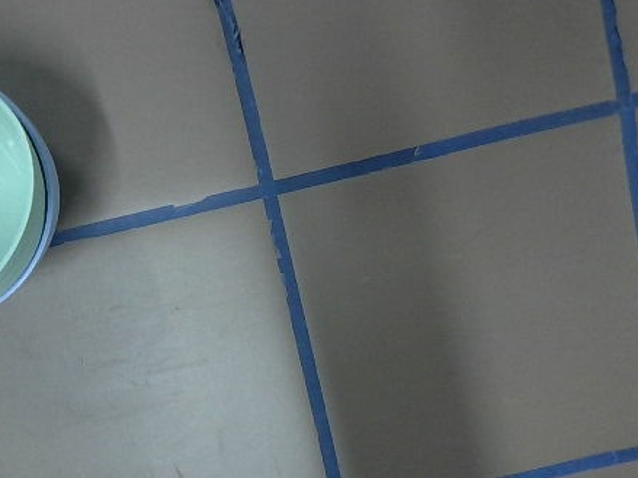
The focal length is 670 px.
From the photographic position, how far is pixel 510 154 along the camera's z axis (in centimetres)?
45.8

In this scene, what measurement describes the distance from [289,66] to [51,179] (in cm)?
16.8

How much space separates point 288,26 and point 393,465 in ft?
1.006

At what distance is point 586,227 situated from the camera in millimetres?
466

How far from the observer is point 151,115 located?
441 mm

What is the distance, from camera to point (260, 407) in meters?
0.462

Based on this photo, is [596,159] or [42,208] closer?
[42,208]

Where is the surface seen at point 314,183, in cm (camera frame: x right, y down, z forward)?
(-0.3, -3.7, 45.1)

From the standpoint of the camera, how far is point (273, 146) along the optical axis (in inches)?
17.61

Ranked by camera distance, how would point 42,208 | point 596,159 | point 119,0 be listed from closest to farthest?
1. point 42,208
2. point 119,0
3. point 596,159

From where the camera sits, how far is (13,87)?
1.423 feet

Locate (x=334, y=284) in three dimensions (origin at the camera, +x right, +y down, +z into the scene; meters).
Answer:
(0.011, 0.031, 0.458)

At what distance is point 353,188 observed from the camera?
0.453m

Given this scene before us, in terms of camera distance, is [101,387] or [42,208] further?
[101,387]

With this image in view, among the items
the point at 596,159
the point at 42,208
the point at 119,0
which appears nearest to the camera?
the point at 42,208

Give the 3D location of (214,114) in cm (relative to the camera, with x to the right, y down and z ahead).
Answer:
(-6.9, -8.2, 44.3)

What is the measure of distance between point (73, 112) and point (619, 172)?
1.194 feet

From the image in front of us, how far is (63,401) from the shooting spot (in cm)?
45.3

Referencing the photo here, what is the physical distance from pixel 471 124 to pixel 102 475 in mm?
349

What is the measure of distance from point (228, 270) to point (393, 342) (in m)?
0.123

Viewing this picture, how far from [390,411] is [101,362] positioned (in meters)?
0.203

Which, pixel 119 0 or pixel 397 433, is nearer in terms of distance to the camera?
pixel 119 0

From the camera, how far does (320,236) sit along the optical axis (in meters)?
0.455
